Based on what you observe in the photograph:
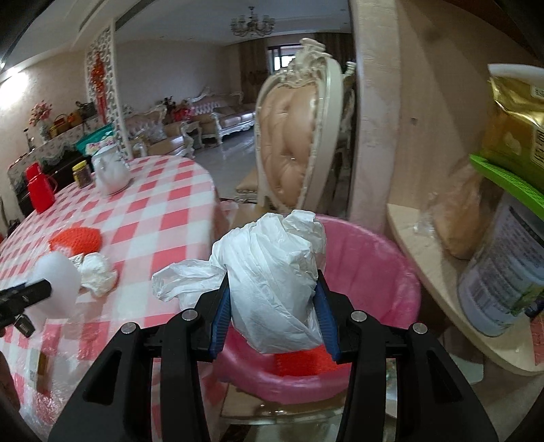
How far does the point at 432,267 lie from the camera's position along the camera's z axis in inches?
7.24

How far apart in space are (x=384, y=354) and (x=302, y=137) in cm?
46.4

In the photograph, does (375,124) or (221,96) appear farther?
(221,96)

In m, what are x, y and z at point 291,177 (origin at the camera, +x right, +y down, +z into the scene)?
(0.045, -0.122, 0.534)

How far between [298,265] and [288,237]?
13mm

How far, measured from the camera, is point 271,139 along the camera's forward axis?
572 mm

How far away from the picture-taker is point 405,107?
206mm

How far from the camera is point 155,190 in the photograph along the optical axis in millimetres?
471

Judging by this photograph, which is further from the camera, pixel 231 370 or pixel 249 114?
pixel 249 114

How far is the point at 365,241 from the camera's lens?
0.270 m

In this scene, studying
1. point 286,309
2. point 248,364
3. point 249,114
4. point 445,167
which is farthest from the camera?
point 249,114

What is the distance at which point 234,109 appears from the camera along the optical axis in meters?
4.568

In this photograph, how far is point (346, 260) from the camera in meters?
0.309

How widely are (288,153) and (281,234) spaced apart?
18.39 inches

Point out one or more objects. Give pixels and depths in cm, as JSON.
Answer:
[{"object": "crumpled white plastic bag", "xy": [272, 272], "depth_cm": 9.2}, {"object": "pink-lined trash bin", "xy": [380, 258], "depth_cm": 24.2}]

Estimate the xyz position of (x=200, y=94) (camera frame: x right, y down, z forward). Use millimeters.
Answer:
(-1667, -2943, 3878)

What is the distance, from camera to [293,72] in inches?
21.10

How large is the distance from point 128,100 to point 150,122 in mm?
645
